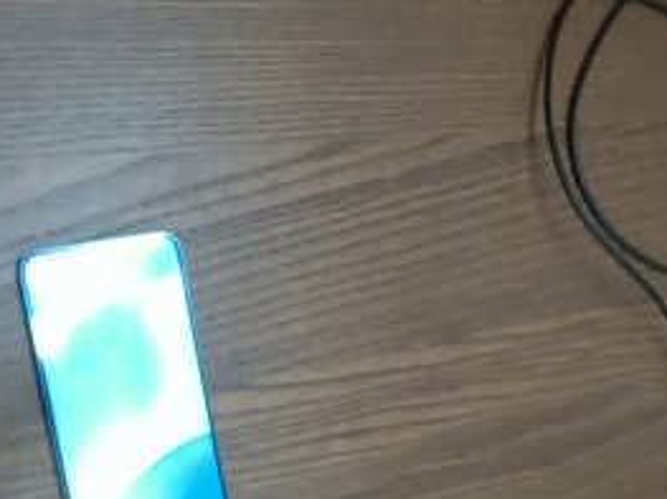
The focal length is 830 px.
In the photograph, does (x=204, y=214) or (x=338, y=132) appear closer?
(x=204, y=214)

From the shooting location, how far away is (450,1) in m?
0.502

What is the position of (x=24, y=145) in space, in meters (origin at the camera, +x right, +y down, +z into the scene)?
(-0.143, -0.047, 0.387)

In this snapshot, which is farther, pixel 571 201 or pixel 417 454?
pixel 571 201

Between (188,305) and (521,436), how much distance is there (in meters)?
0.225

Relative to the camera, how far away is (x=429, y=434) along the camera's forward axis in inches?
18.49

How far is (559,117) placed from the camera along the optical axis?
1.746 feet

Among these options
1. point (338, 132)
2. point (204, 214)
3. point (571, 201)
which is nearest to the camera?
point (204, 214)

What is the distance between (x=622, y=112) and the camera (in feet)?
1.832

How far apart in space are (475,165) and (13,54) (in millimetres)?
261

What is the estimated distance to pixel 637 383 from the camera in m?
0.545

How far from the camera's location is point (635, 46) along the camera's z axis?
0.568 metres

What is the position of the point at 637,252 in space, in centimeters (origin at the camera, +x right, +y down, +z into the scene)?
(20.5, 0.2, 55.4)

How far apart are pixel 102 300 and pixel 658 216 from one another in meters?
0.378

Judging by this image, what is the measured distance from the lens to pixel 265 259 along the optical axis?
43.4 centimetres

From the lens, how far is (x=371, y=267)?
1.516 ft

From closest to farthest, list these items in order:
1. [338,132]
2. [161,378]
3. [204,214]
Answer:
[161,378] → [204,214] → [338,132]

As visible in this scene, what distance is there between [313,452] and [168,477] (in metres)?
0.082

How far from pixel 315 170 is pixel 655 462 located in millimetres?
310

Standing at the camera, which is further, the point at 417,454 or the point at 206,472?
the point at 417,454

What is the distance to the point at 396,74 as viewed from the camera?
18.94 inches

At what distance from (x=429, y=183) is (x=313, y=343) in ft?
0.389

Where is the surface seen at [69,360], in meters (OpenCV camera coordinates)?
(-0.122, 0.052, 0.380)
